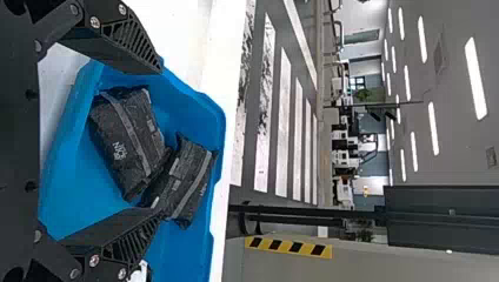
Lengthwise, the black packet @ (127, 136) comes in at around 0.13 m.
